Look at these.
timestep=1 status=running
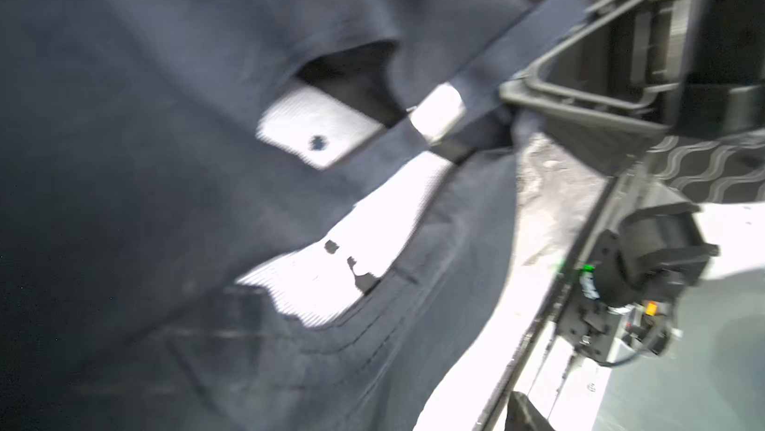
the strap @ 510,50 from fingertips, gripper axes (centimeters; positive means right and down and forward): +4, -9, +9
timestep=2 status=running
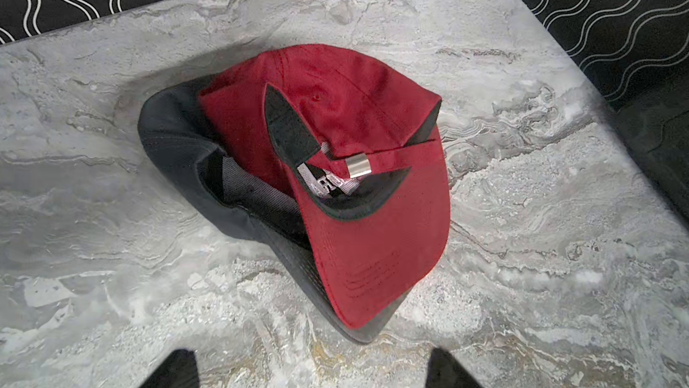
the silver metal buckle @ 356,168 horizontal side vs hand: right
